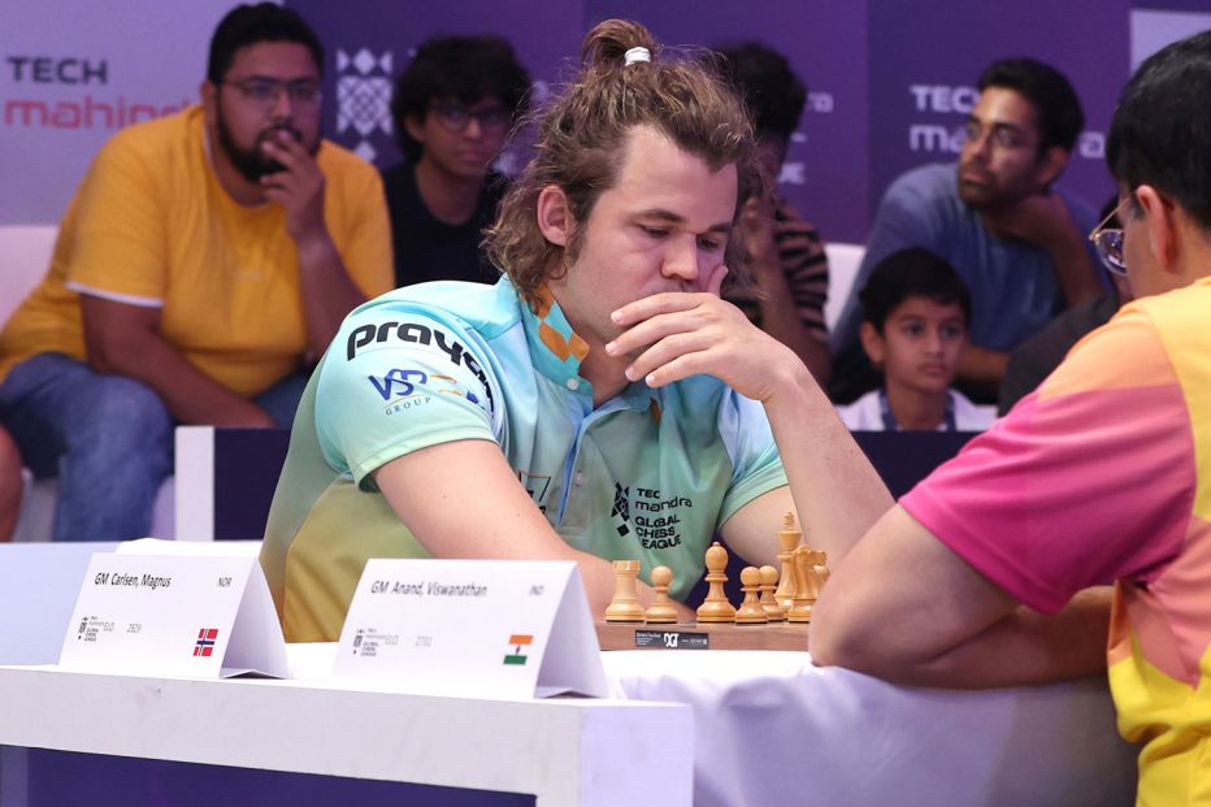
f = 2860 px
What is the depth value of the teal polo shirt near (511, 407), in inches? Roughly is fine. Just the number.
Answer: 117
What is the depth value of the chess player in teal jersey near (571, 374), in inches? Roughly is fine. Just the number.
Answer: 120
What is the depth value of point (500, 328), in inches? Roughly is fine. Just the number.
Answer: 119
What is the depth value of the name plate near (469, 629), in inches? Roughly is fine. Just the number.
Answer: 81
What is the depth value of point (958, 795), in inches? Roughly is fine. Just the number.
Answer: 92
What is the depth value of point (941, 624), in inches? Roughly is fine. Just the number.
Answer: 89
